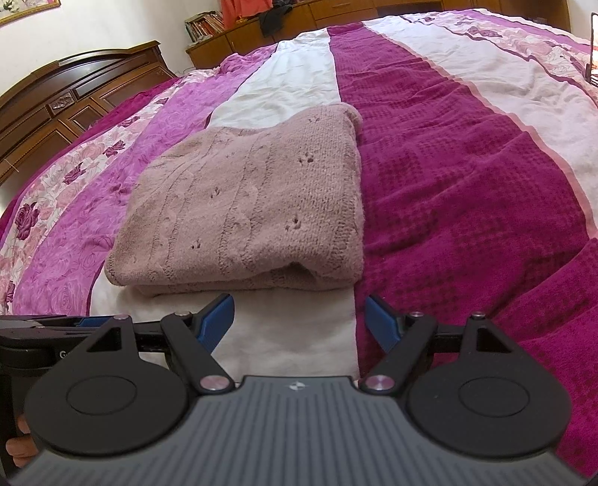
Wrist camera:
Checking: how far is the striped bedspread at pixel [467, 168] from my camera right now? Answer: Maybe 186 mm.
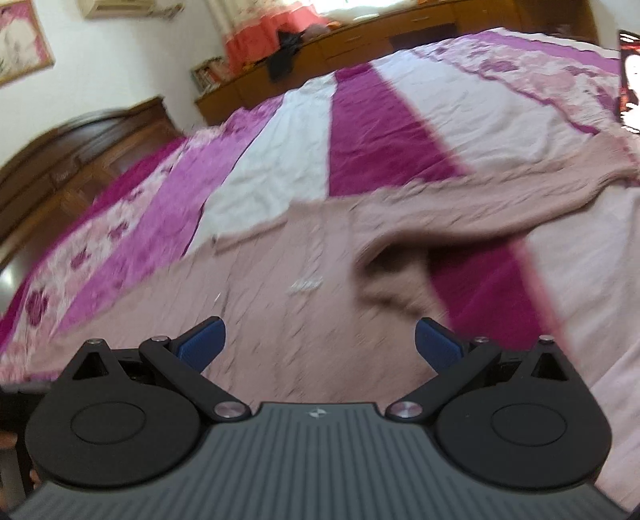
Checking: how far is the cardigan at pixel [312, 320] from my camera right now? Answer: Maybe 231 mm.
